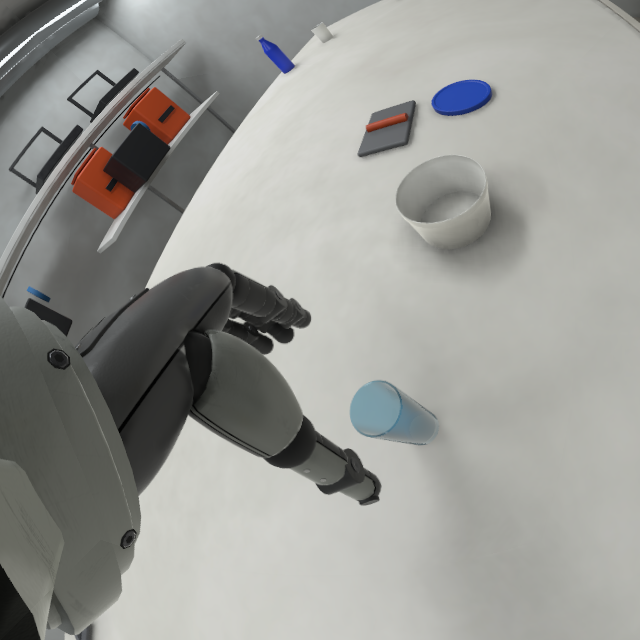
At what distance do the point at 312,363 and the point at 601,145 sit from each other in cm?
43.1

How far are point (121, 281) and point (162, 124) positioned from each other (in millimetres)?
1593

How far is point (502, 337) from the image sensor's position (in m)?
0.245

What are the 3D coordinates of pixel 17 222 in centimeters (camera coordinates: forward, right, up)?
(194.7, -274.8, 88.6)

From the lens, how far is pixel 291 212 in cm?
52.9

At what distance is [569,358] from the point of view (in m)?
0.202

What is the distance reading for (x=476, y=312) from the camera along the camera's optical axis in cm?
26.9

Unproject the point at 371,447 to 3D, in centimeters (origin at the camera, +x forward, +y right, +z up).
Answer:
(27.6, 4.7, -11.5)

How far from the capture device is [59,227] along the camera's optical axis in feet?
7.509

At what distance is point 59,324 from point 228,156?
4.637 ft

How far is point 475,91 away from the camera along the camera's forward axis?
37.9 centimetres

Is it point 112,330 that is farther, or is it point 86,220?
point 86,220

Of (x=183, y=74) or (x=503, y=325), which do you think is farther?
(x=183, y=74)

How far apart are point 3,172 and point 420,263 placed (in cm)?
357.1

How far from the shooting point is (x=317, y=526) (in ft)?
0.880

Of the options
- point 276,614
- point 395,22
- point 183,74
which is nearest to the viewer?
point 276,614

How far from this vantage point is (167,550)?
14.55 inches

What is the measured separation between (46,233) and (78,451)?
341.0 centimetres

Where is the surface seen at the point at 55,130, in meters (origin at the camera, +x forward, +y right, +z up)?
(2.061, -2.613, 1.872)

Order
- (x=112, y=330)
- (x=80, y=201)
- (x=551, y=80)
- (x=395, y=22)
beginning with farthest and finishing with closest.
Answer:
(x=80, y=201), (x=395, y=22), (x=551, y=80), (x=112, y=330)

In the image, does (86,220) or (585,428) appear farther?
(86,220)

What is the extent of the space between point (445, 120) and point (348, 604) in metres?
0.609

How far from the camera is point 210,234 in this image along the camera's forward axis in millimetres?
712
